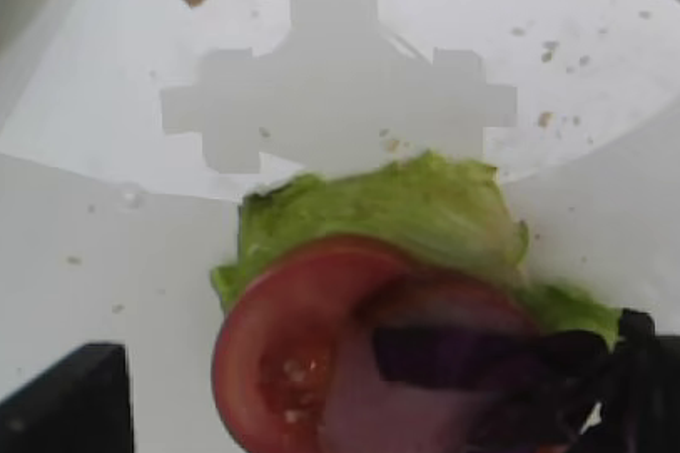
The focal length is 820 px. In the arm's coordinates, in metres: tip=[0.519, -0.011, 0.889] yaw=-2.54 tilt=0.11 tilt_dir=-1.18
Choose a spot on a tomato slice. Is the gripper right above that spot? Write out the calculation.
Tomato slice: pixel (276, 366)
Where the gripper would land: (376, 255)
Gap right in the picture ≈ -0.024 m
Gap up in the picture ≈ -0.027 m
Picture right, in the arm's axes = (cos(yaw), sin(yaw)) = (cos(-2.54), sin(-2.54)) = (-0.824, -0.566)
Picture up, in the arm's axes = (-sin(yaw), cos(yaw)) = (0.566, -0.824)
Move = gap right · picture right + gap up · picture up = -0.024 · (-0.824, -0.566) + (-0.027) · (0.566, -0.824) = (0.004, 0.036) m
New position = tip + move = (0.519, -0.011) + (0.004, 0.036) = (0.523, 0.025) m
Length of the move = √(0.004² + 0.036²) = 0.036 m
Lined up (within 0.02 m)? 0.036 ≥ 0.02, so no
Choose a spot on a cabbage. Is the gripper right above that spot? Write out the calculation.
Cabbage: pixel (513, 423)
Where the gripper would land: (376, 255)
Gap right in the picture ≈ 0.028 m
Gap up in the picture ≈ -0.033 m
Picture right, in the arm's axes = (cos(yaw), sin(yaw)) = (cos(-2.54), sin(-2.54)) = (-0.824, -0.566)
Picture up, in the arm's axes = (-sin(yaw), cos(yaw)) = (0.566, -0.824)
Move = gap right · picture right + gap up · picture up = 0.028 · (-0.824, -0.566) + (-0.033) · (0.566, -0.824) = (-0.042, 0.011) m
New position = tip + move = (0.519, -0.011) + (-0.042, 0.011) = (0.477, 0.000) m
Length of the move = √((-0.042)² + 0.011²) = 0.043 m
Lined up (within 0.02 m)? 0.043 ≥ 0.02, so no
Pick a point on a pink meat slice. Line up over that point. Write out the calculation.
Pink meat slice: pixel (388, 423)
Where the gripper would land: (376, 255)
Gap right in the picture ≈ 0.002 m
Gap up in the picture ≈ -0.036 m
Picture right, in the arm's axes = (cos(yaw), sin(yaw)) = (cos(-2.54), sin(-2.54)) = (-0.824, -0.566)
Picture up, in the arm's axes = (-sin(yaw), cos(yaw)) = (0.566, -0.824)
Move = gap right · picture right + gap up · picture up = 0.002 · (-0.824, -0.566) + (-0.036) · (0.566, -0.824) = (-0.022, 0.029) m
New position = tip + move = (0.519, -0.011) + (-0.022, 0.029) = (0.497, 0.018) m
Length of the move = √((-0.022)² + 0.029²) = 0.036 m
Lined up before the move (within 0.02 m)? 0.036 ≥ 0.02, so no
